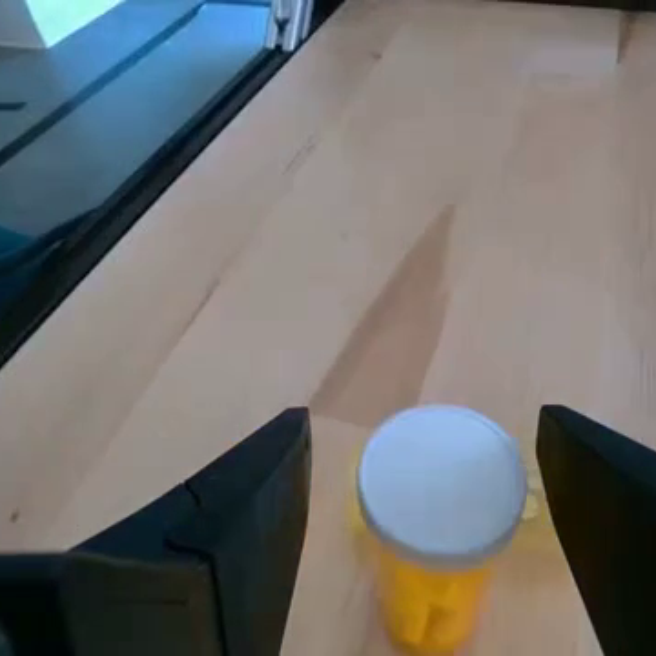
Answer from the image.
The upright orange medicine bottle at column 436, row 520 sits 2.4 cm from the gripper's fingertips.
